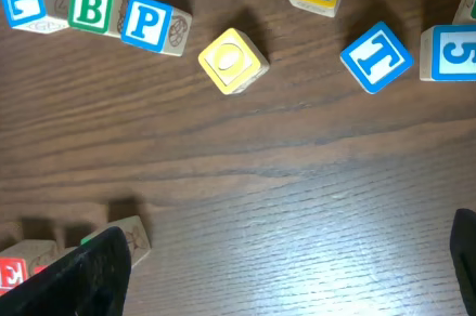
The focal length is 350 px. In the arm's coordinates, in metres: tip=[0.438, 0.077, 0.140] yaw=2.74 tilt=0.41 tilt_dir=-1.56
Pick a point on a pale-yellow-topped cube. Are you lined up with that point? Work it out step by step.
Pale-yellow-topped cube: at (234, 63)
Going straight down, the gripper lands at: (316, 160)
Gap right in the image ≈ -0.047 m
Gap up in the image ≈ 0.063 m
Image right, in the arm's axes = (cos(yaw), sin(yaw)) = (cos(2.74), sin(2.74)) = (-0.920, 0.391)
Image up, in the arm's axes = (-sin(yaw), cos(yaw)) = (-0.391, -0.920)
Move = gap right · image right + gap up · image up = -0.047 · (-0.920, 0.391) + 0.063 · (-0.391, -0.920) = (0.019, -0.076) m
New position = tip + move = (0.438, 0.077) + (0.019, -0.076) = (0.457, 0.001) m
Distance to move = √(0.019² + (-0.076)²) = 0.078 m
Lined up (within 0.02 m)? 0.078 ≥ 0.02, so no
